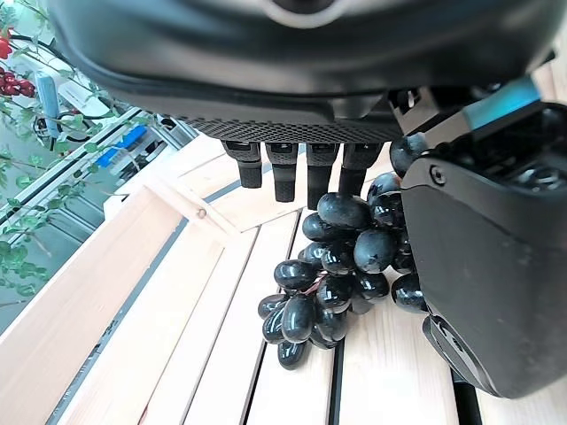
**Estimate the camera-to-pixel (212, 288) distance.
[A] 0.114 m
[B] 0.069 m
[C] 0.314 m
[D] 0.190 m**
[C]

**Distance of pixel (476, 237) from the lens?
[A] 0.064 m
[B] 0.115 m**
[A]

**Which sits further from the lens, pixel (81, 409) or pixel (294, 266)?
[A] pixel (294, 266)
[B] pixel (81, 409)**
[B]

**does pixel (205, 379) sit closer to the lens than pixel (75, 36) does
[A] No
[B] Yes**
[A]

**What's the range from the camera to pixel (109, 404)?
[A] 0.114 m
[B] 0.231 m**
[B]

